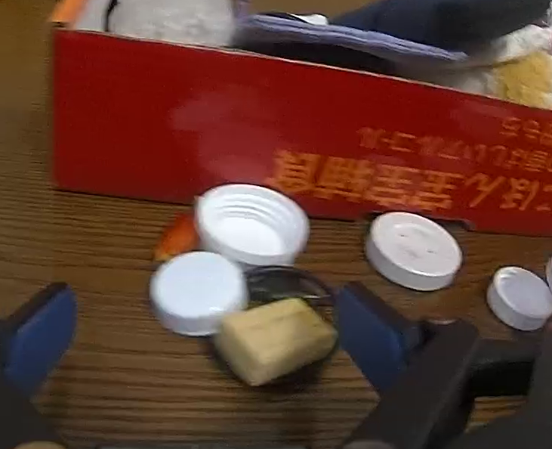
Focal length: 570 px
**The point at (169, 184) is how far from the camera (centimetres)? A rough figure will do. Tell me briefly.**
I'd say 22 cm.

**I want to know how far the point at (169, 184) is from the point at (248, 280). Report lengths in centimetres. A rough figure will do. Tell me briefly.**
Roughly 6 cm.

**What is the distance between the camera and the point at (402, 148) (centimetres)? A rough figure will do. Tell me briefly.**
Depth: 22 cm.

**Does the point at (248, 280) lie beyond 11 cm of the camera? Answer yes or no.**
yes

**Along the viewing direction, how far away is the point at (32, 69) (centimetres)? A rough figure will do. Tell me briefly.**
It's roughly 30 cm from the lens.

**If I'm looking through this camera, how far away is the point at (332, 221) (centimetres)? A rough figure will do. Tell me briefly.**
25 cm from the camera.

**How far back from the lens is the point at (189, 443) (centimetres)? A rough figure will do. Tell me briefly.**
Depth: 15 cm.

